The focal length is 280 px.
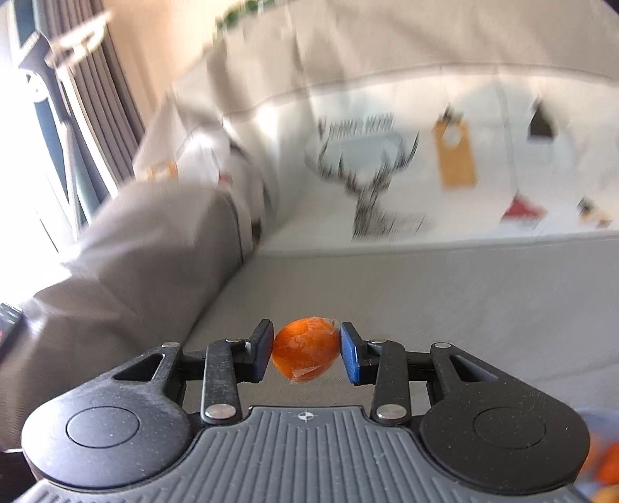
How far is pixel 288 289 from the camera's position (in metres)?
0.370

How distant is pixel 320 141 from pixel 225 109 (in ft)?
0.620

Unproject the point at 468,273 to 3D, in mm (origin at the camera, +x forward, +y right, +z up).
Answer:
(302, 190, -16)

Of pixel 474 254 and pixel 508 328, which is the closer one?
pixel 508 328

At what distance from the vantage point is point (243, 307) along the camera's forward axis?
0.357 m

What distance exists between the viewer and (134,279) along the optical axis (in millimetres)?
263

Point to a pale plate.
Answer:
(596, 422)

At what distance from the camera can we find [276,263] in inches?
16.80

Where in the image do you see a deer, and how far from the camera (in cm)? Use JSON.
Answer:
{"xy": [371, 186], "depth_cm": 45.6}

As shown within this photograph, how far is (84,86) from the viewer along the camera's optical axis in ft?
1.747

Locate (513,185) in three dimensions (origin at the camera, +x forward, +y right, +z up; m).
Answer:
(0.365, 0.331, 0.118)

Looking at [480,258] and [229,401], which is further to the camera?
[480,258]

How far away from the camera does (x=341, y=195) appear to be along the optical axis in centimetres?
47.6

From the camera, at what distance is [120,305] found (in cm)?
24.3

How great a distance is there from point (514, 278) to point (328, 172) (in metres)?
0.335

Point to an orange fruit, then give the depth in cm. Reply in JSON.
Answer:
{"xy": [306, 354], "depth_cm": 12.2}

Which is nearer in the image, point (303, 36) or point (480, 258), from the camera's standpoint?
point (480, 258)

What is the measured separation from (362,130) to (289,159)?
0.440ft

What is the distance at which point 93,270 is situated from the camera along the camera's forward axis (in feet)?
0.764

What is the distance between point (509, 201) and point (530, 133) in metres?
0.124
